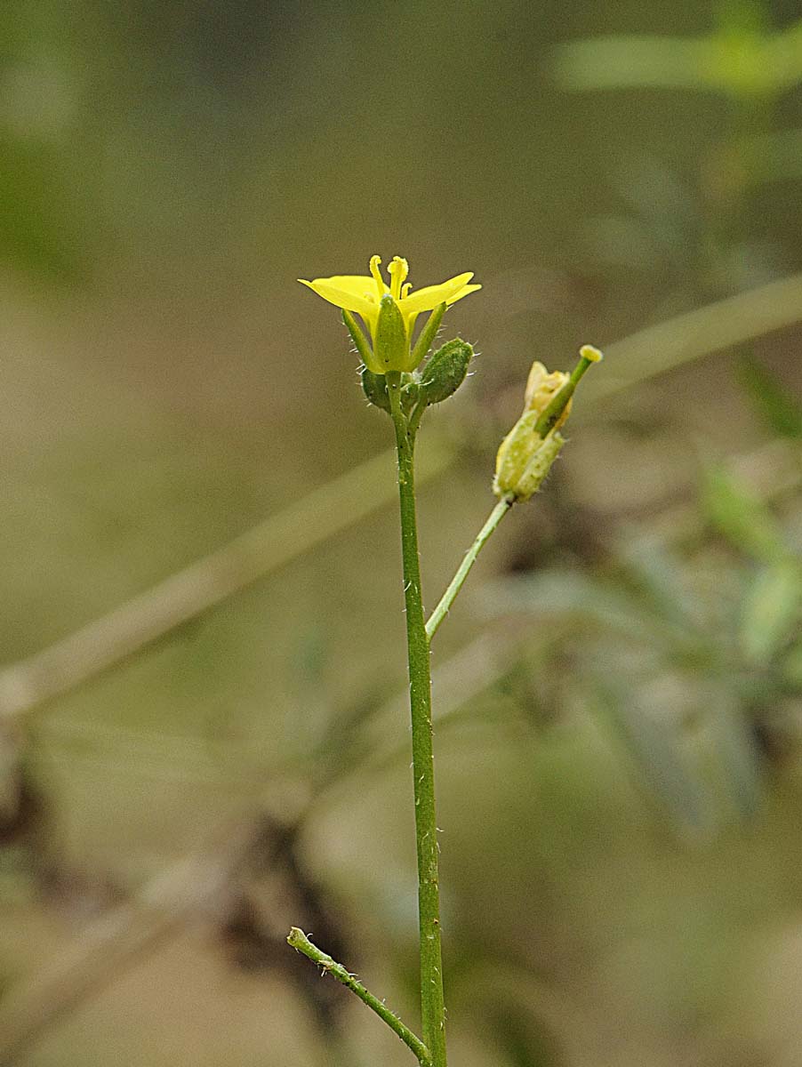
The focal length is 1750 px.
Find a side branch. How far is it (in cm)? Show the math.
Position in the image: (467, 565)
Opposite edges: (427, 636), (509, 494)
Size in pixels = sqrt((509 - 427)^2 + (636 - 494)^2) = 164 px
Actual size ≈ 1.0 cm
Depth = focal length * actual size / size in pixels = 1750 * 1.0 / 164 = 10.7 cm
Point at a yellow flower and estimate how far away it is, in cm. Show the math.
Position in the image: (390, 308)
Opposite edges: (299, 279), (480, 288)
Size in pixels = sqrt((480 - 299)^2 + (288 - 279)^2) = 181 px
Actual size ≈ 1.1 cm
Depth = focal length * actual size / size in pixels = 1750 * 1.1 / 181 = 10.6 cm
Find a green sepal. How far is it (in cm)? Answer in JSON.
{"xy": [390, 337], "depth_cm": 11.0}
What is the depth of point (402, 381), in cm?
11.0
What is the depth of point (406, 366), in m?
0.110
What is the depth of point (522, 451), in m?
0.115
